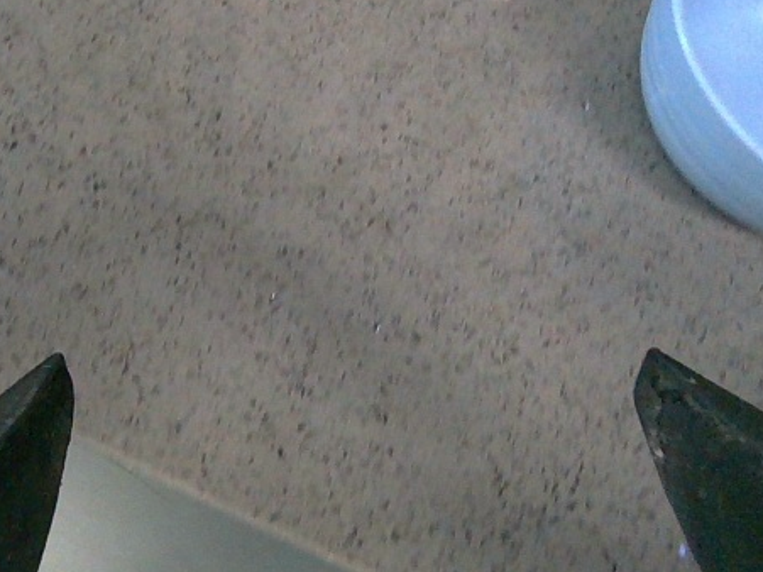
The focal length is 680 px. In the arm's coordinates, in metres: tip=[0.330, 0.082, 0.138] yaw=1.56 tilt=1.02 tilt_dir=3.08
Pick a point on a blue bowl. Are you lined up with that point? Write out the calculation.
Blue bowl: pixel (748, 55)
Spot straight below the gripper: (275, 484)
Offset right in the picture ≈ 0.182 m
Offset up in the picture ≈ 0.160 m
Picture right, in the arm's axes = (cos(yaw), sin(yaw)) = (cos(1.56), sin(1.56)) = (0.011, 1.000)
Picture up, in the arm's axes = (-sin(yaw), cos(yaw)) = (-1.000, 0.011)
Move = offset right * picture right + offset up * picture up = 0.182 * (0.011, 1.000) + 0.160 * (-1.000, 0.011) = (-0.158, 0.184) m
Goal = tip + move = (0.330, 0.082) + (-0.158, 0.184) = (0.172, 0.266) m
Length of the move = sqrt((-0.158)^2 + 0.184^2) = 0.243 m
Lined up (within 0.02 m)? 0.243 >= 0.02, so no
